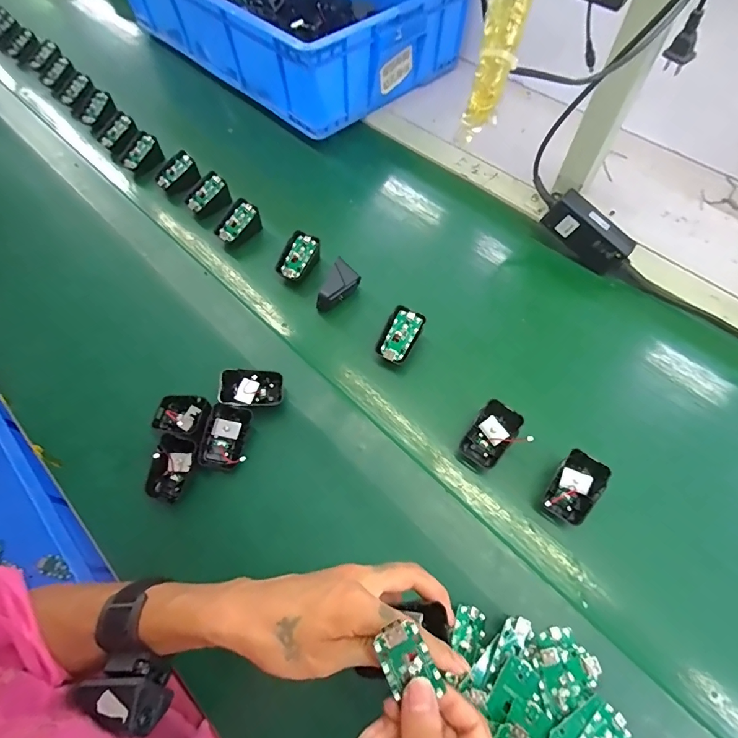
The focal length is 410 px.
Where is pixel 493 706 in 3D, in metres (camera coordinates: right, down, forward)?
(0.103, 0.278, 0.341)

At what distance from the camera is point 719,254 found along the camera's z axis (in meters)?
0.588

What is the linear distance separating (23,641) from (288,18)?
3.662 ft

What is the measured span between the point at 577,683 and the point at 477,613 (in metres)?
0.093

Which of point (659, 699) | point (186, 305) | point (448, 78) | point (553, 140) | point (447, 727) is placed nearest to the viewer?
point (447, 727)

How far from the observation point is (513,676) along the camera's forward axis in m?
0.350

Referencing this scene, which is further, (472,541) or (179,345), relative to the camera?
(179,345)

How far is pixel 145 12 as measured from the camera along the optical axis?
2.962ft

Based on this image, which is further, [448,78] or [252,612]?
[448,78]

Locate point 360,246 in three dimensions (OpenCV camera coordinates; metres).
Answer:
(-0.013, -0.180, 0.606)

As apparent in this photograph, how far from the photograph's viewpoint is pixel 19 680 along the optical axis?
0.894 feet

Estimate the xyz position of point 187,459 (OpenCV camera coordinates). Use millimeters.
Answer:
(-199, 99, 454)

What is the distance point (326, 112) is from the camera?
696 millimetres

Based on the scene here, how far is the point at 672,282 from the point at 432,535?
47.2 centimetres

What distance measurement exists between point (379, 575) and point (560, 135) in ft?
1.736

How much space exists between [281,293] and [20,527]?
95.7 cm

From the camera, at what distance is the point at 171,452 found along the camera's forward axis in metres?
0.450

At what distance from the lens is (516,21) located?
168 millimetres

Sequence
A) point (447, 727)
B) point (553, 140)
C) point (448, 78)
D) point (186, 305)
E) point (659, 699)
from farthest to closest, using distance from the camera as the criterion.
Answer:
point (448, 78) → point (186, 305) → point (553, 140) → point (659, 699) → point (447, 727)

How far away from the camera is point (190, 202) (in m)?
0.640

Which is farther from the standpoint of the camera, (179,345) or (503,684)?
(179,345)

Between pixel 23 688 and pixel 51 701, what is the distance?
0.089 feet

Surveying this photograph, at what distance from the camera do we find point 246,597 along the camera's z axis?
0.291 meters
